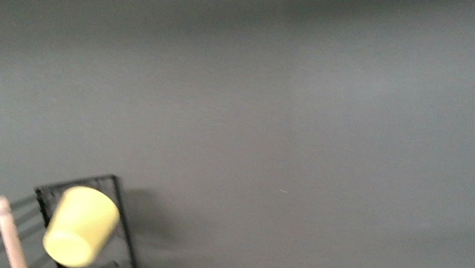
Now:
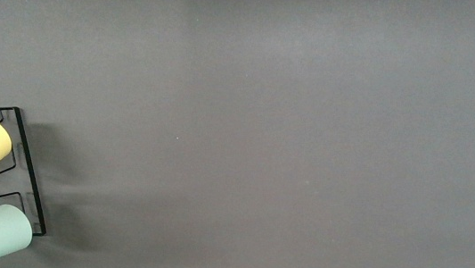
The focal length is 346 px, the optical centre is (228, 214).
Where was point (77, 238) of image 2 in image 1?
out of view
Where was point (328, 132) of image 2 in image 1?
[448, 169]
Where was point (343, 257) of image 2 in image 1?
out of view
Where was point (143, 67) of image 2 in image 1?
[245, 121]
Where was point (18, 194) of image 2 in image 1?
[115, 264]
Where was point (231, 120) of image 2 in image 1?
[340, 166]
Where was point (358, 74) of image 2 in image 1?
out of view
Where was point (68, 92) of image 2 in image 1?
[166, 154]
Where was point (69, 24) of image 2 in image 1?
[167, 87]
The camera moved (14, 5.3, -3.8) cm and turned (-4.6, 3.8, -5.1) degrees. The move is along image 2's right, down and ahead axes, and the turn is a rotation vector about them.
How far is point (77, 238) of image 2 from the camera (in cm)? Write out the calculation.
In image 1: out of view, so can't triangulate
Estimated depth ≈ 64.5 cm
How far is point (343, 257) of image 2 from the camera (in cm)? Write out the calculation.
In image 1: out of view, so can't triangulate
Estimated depth ≈ 64.8 cm
